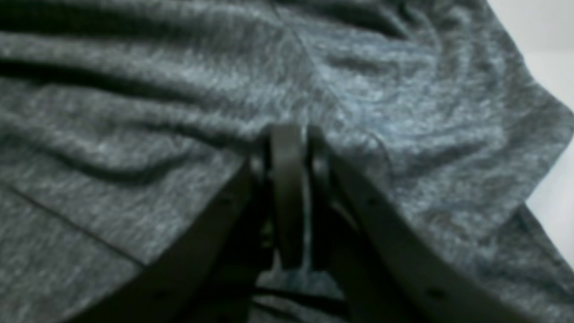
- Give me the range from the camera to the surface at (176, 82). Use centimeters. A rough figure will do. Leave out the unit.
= 14
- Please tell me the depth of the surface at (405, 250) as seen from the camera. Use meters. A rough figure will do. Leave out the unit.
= 0.07
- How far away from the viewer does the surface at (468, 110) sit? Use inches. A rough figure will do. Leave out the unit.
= 6
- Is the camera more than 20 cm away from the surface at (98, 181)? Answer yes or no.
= no
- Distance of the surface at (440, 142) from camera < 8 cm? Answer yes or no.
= no
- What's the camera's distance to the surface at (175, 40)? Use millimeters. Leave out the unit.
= 145
